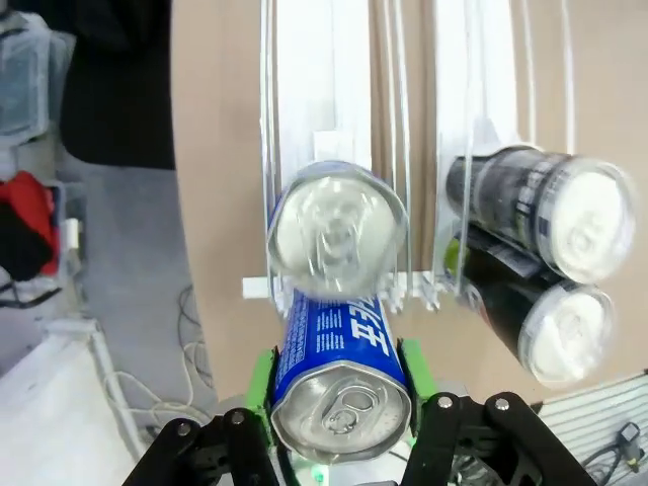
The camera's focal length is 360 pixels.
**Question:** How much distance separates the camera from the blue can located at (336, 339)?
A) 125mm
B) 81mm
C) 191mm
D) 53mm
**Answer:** A)

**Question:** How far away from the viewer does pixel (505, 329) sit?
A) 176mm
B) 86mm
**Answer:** A)

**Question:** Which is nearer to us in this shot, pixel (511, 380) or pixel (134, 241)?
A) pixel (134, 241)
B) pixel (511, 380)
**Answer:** B)

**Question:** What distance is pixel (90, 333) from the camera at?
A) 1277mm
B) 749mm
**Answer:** A)

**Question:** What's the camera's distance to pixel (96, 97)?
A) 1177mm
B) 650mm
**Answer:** B)

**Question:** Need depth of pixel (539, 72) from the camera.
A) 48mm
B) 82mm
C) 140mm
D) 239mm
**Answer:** D)

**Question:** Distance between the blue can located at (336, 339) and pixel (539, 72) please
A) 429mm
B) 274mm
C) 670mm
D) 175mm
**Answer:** B)

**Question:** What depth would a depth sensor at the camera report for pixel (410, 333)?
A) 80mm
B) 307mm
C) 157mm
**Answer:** B)

